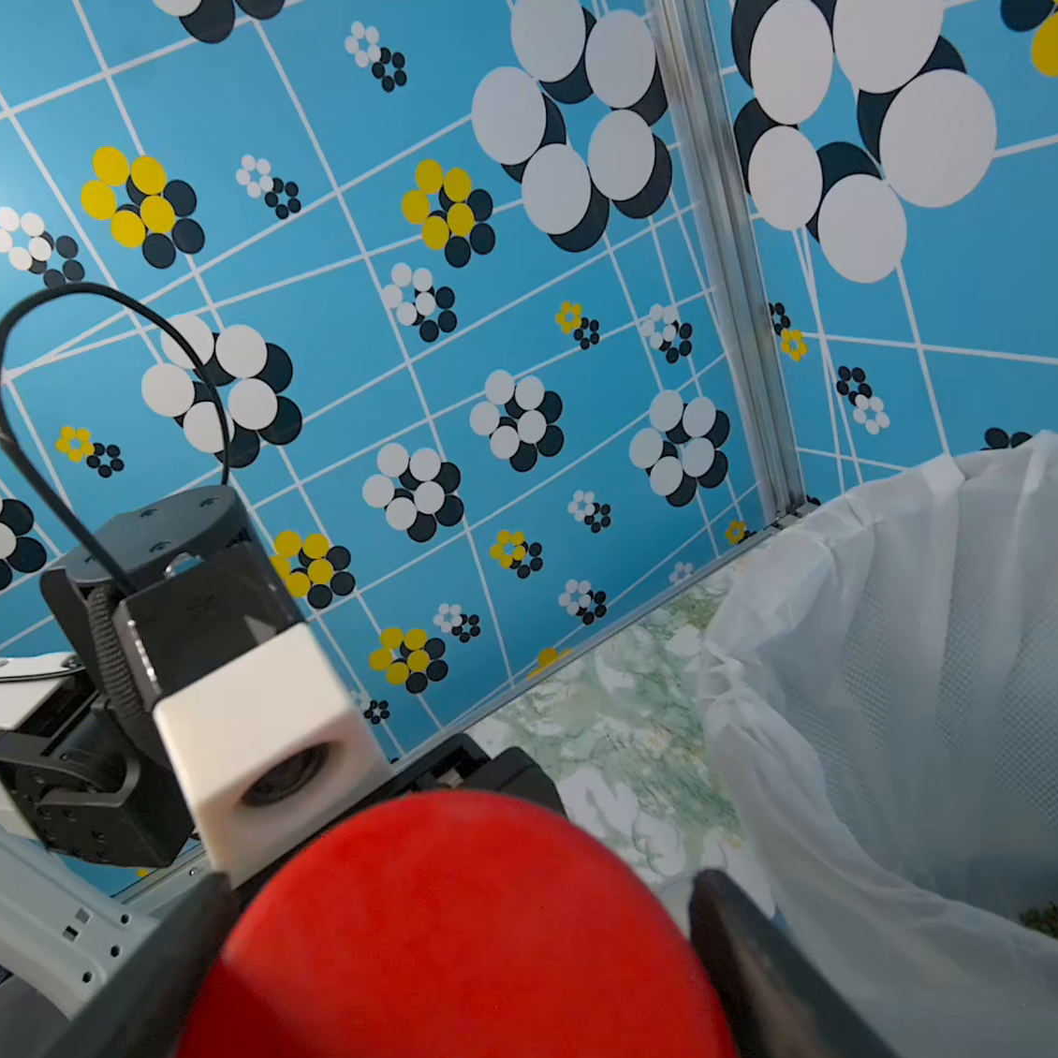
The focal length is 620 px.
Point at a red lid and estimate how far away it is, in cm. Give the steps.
Position in the image: (457, 969)
Edge pixels: (221, 957), (695, 957)
Apparent size = 695 - 221 = 474 px
Physical size ~ 5.6 cm
Depth = focal length * physical size / apparent size = 620 * 5.6 / 474 = 7.3 cm
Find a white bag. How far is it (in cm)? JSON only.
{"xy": [1006, 684], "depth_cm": 32.7}
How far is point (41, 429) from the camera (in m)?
0.580
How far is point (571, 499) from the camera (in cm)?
75.8
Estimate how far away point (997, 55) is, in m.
0.428
